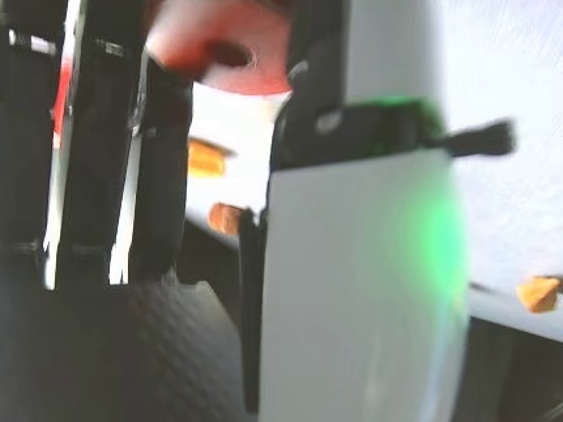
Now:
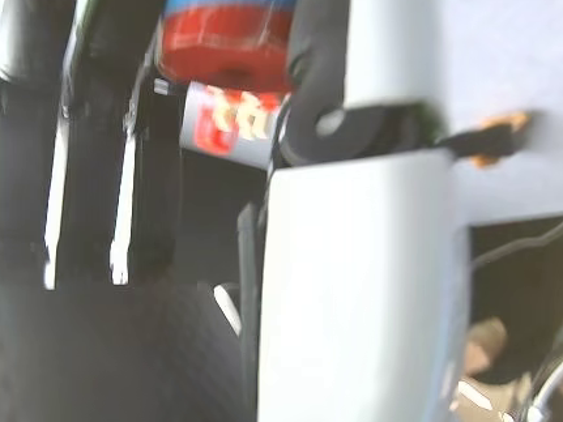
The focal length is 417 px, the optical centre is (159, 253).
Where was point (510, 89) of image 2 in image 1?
[547, 268]
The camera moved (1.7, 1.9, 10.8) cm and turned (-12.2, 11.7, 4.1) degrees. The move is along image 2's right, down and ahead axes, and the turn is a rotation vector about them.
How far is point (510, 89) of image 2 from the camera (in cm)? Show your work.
Same point in image 1: (547, 268)
Lens distortion: too large to triangulate
Depth ~ 22.3 cm
